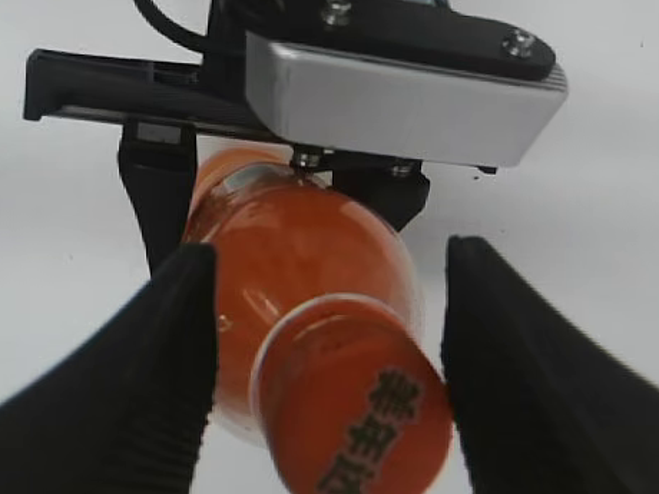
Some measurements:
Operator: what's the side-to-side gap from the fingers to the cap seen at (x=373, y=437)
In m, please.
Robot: Right 0.006 metres.
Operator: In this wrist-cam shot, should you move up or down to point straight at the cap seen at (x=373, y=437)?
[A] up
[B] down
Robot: B
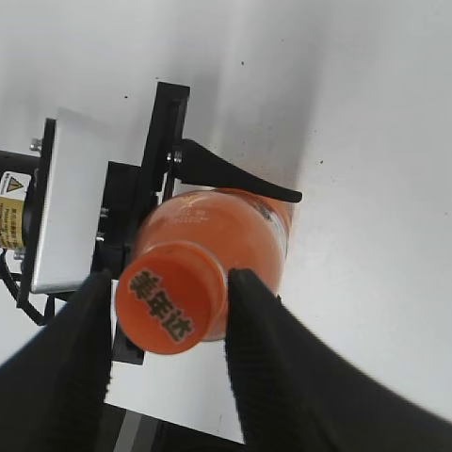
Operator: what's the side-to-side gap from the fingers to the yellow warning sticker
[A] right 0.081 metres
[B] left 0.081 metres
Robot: B
